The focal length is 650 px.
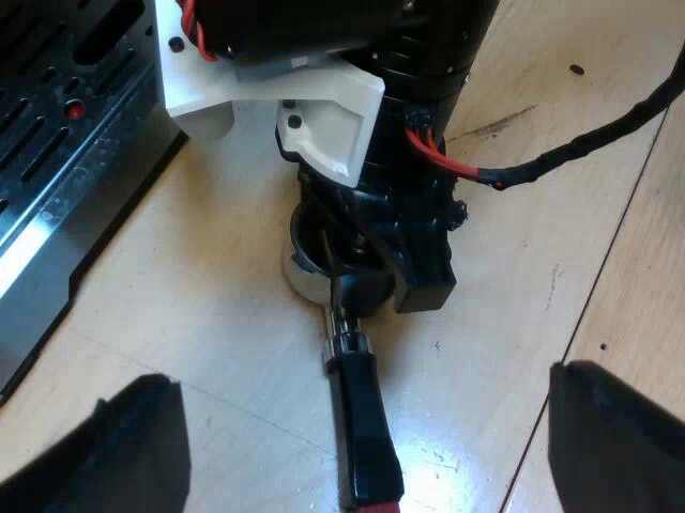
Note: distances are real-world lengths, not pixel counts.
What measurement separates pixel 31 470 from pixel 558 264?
0.331 m

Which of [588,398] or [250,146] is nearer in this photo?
[588,398]

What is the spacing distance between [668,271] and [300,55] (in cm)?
26.5

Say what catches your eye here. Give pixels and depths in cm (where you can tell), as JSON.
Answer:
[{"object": "pale wooden bench", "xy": [514, 192]}, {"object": "espresso machine", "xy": [64, 160], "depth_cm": 33.5}, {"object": "holder", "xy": [348, 347], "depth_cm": 32.6}, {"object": "handle", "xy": [364, 438], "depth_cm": 30.8}]

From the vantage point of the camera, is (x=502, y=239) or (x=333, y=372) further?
(x=502, y=239)

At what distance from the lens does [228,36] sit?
0.197 m

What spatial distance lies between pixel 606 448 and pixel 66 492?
0.075m

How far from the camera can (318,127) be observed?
0.808 feet

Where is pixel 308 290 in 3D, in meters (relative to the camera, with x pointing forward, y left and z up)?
(0.343, 0.022, -0.009)

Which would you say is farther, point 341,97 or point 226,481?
point 226,481

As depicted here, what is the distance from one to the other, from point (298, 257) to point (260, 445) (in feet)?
0.318

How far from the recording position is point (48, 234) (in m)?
0.320

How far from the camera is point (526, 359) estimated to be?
13.71 inches

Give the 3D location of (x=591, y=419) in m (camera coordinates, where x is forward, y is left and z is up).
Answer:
(0.102, -0.037, -0.023)

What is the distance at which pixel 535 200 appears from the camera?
0.391 m

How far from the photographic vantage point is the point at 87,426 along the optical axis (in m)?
0.095

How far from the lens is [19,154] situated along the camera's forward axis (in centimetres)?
33.5

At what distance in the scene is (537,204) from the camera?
1.280 feet
